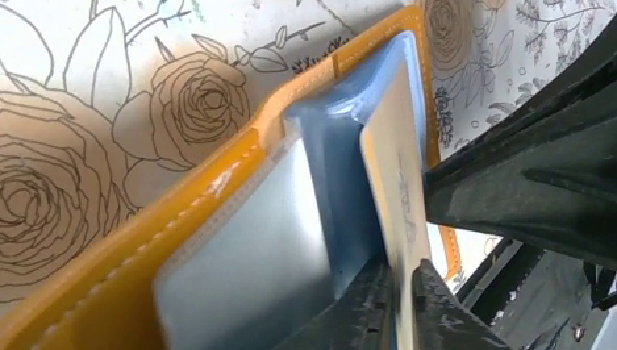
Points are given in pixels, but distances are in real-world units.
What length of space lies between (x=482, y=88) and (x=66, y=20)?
0.159m

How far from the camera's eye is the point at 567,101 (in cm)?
17.2

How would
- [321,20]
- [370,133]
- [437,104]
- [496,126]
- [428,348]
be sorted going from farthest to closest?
[437,104] > [496,126] > [321,20] > [370,133] > [428,348]

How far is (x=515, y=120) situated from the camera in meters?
0.178

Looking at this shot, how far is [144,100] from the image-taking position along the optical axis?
125 millimetres

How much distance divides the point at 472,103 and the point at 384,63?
82 millimetres

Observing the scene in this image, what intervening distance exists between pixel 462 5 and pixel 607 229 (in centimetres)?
9.7

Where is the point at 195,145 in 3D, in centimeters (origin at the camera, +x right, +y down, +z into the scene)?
(-2.5, -0.7, 13.5)

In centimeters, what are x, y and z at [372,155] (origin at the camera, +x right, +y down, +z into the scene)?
(1.5, -0.4, 12.8)

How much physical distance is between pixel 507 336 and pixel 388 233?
0.567ft

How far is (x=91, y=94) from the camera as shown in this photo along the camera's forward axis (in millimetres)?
118

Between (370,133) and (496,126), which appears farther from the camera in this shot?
(496,126)

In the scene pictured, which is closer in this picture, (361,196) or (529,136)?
(361,196)

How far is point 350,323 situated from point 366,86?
62 millimetres

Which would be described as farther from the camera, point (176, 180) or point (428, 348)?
point (176, 180)

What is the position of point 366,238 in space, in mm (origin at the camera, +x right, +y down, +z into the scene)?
(14, 16, 138)

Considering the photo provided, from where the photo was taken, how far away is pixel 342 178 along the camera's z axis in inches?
5.15

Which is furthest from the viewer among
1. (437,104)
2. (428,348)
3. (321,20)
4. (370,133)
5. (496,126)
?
(437,104)

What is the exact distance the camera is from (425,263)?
136 millimetres

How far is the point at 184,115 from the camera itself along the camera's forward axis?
0.435 feet

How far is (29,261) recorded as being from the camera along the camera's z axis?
0.113 m

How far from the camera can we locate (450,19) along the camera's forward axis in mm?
203
